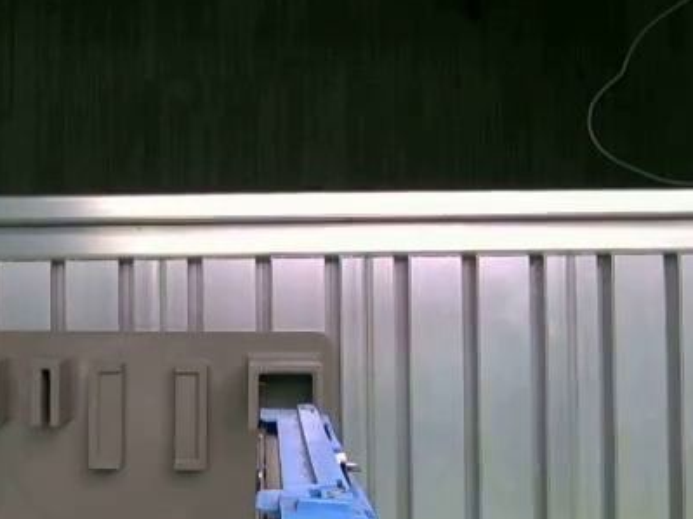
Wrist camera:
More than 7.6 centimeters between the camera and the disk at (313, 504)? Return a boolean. true
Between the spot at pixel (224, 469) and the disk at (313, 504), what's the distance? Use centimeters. approx 26.2 centimeters
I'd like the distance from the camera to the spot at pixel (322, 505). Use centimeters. Depth: 13.4 centimeters.
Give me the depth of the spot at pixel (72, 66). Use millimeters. It's 1189 millimeters away.
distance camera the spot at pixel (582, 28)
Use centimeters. 130.2 centimeters or so.
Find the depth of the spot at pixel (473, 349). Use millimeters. The camera is 411 millimeters from the spot at pixel (473, 349).
